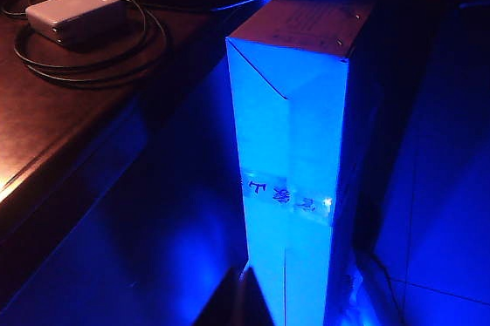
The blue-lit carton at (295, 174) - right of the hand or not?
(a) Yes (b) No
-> a
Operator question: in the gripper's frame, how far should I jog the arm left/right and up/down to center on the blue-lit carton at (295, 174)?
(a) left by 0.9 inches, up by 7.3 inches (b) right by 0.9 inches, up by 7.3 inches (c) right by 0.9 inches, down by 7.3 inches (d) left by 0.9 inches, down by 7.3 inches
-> c
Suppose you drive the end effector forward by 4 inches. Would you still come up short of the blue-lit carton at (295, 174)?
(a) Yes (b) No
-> a
